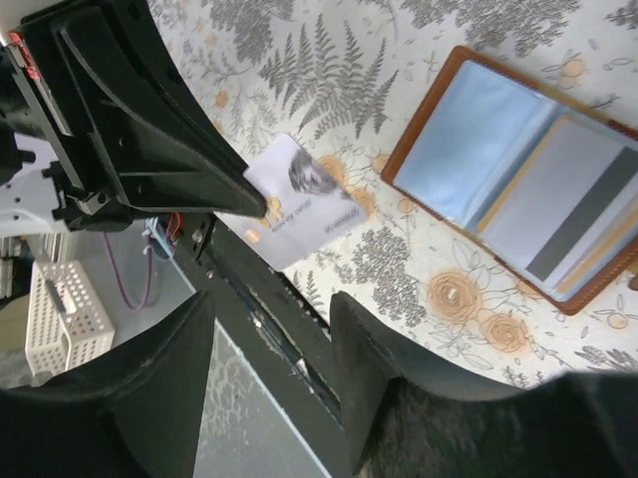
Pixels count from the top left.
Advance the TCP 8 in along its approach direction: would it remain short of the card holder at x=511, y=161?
No.
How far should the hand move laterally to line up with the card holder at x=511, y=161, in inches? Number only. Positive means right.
5.9
